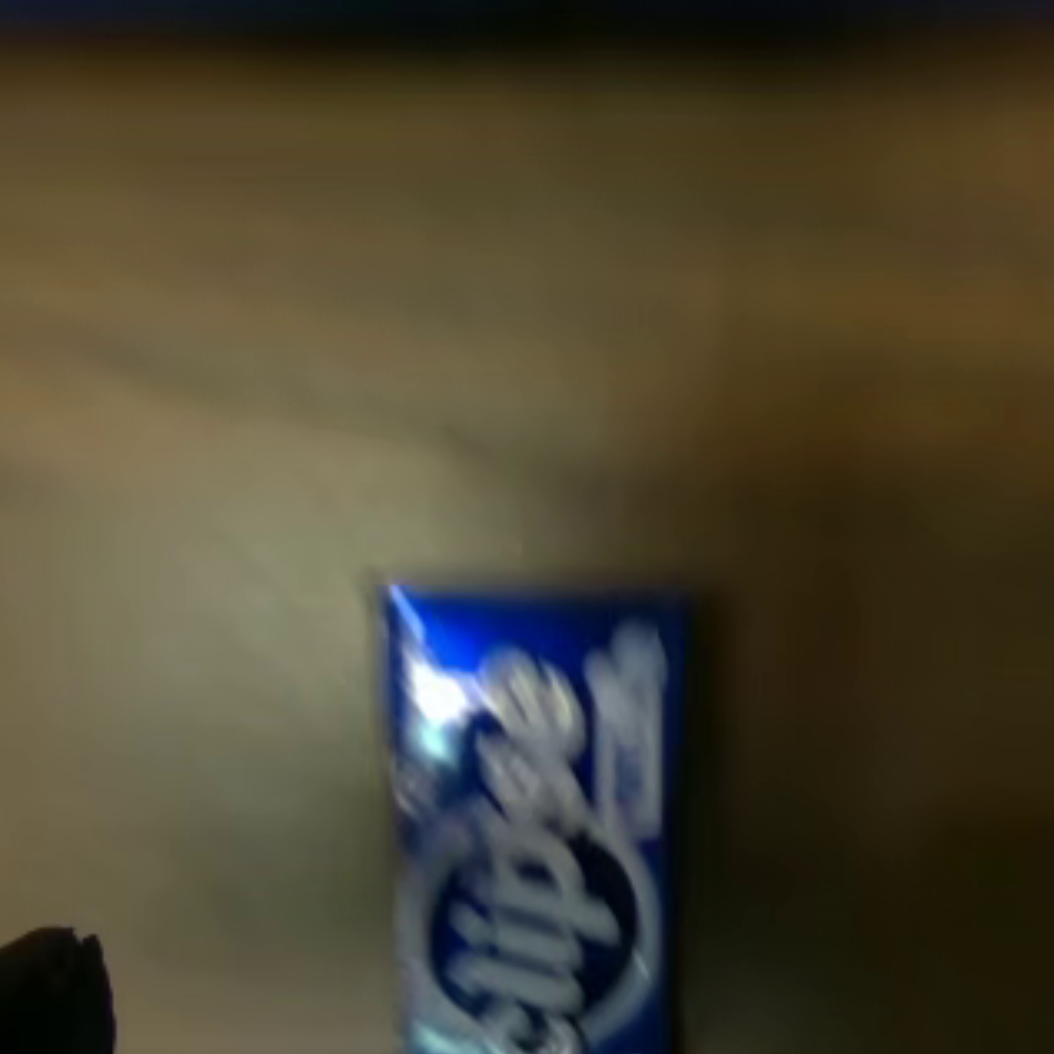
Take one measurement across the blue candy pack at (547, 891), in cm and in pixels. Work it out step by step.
Physical span ≈ 3.2 cm
Endpoints: (400, 889), (669, 893)
Apparent span = √((669 - 400)² + (893 - 889)²) = 269 px
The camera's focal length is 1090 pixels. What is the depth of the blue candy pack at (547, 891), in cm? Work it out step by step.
Distance from the camera = focal length · physical span / apparent span = 1090 · 3.2 / 269 = 13.0 cm
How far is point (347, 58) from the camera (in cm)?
15.4
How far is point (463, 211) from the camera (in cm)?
15.5
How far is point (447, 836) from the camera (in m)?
0.130
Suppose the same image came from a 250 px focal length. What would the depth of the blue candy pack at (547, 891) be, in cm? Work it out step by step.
Distance from the camera = focal length · physical span / apparent span = 250 · 3.2 / 269 = 3.0 cm
